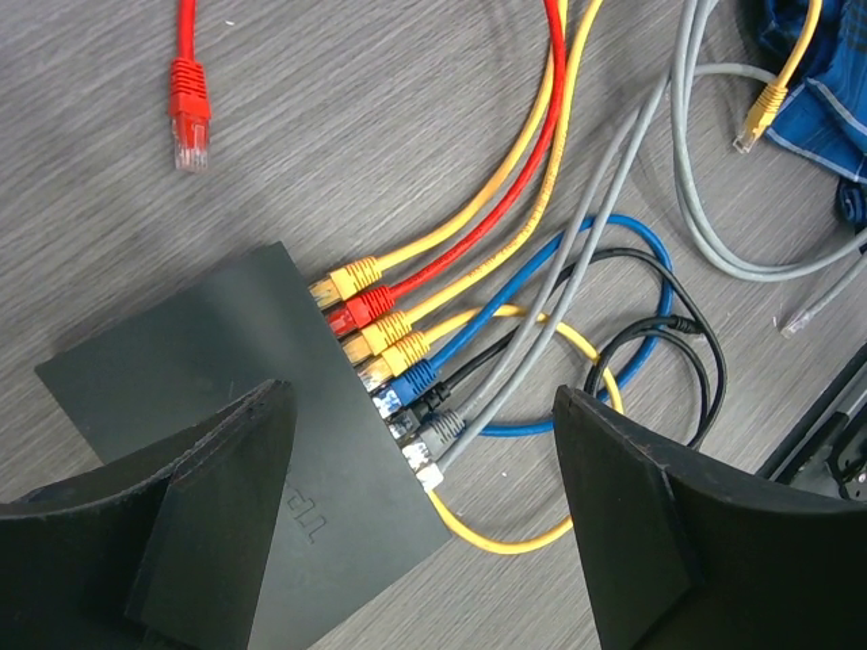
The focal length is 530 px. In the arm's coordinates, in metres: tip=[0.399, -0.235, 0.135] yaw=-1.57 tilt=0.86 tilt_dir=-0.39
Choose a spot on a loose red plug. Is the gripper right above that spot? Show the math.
Loose red plug: pixel (190, 115)
Going straight down, the gripper lands at: (342, 352)
Error right in the image ~ -0.056 m
Error up in the image ~ 0.095 m
Image right, in the arm's axes = (cos(yaw), sin(yaw)) = (cos(-1.57), sin(-1.57)) = (0.001, -1.000)
Image up, in the arm's axes = (-sin(yaw), cos(yaw)) = (1.000, 0.001)
Move = error right * image right + error up * image up = -0.056 * (0.001, -1.000) + 0.095 * (1.000, 0.001) = (0.095, 0.056) m
Target = tip + move = (0.399, -0.235) + (0.095, 0.056) = (0.494, -0.179) m
Length of the move = sqrt(0.095**2 + 0.056**2) = 0.110 m
Lined up (within 0.02 m)? 0.110 >= 0.02, so no
